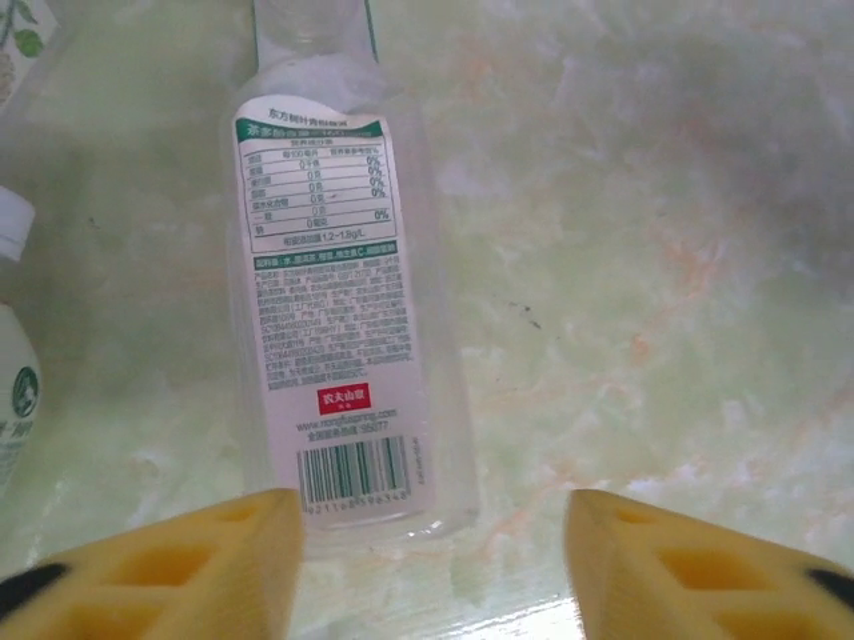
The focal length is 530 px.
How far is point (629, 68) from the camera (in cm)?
25.1
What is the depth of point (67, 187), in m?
0.178
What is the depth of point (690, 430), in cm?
22.9
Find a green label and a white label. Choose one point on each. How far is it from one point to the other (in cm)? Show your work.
Green label: pixel (24, 392), depth ≈ 13.8 cm
White label: pixel (28, 23), depth ≈ 15.8 cm
Gap in the image plane ≈ 11.0 cm
Depth gap = 15.8 − 13.8 = 2.0 cm
Straight-line distance = √(gap in the image plane² + depth gap²) = √(11.0² + 2.0²) = 11.2 cm
